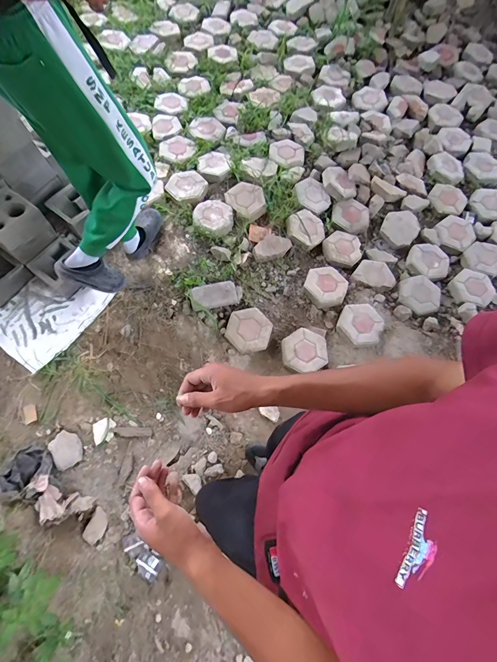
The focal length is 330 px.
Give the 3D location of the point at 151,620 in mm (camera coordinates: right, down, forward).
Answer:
(-342, 1023, 1154)

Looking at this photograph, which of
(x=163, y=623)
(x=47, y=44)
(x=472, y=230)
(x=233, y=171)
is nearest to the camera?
(x=47, y=44)

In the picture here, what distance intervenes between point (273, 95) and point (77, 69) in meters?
1.503

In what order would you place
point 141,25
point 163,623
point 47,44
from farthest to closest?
point 141,25 → point 163,623 → point 47,44

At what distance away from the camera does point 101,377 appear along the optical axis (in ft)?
4.436

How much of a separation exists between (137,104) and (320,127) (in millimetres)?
1080

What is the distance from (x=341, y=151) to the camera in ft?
5.948

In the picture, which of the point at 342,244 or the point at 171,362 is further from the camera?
the point at 342,244

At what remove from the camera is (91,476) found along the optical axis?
125.1cm

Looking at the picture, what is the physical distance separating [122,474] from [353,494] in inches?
48.14

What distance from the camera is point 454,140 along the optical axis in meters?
2.188

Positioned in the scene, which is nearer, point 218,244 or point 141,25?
point 218,244

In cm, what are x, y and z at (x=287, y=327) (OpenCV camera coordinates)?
(18.5, -1.5, 156.1)

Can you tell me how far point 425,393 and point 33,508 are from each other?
135.9 centimetres

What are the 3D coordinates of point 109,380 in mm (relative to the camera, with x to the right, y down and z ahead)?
(-578, 206, 1356)

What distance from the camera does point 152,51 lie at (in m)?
2.023

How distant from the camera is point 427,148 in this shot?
204.4cm

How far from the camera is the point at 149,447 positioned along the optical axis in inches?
52.64

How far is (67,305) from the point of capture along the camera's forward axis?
1456mm

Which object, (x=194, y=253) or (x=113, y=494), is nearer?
(x=113, y=494)

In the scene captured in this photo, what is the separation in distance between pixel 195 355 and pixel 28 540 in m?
0.875

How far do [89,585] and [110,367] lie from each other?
2.517 ft

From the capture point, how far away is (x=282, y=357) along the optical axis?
58.86 inches
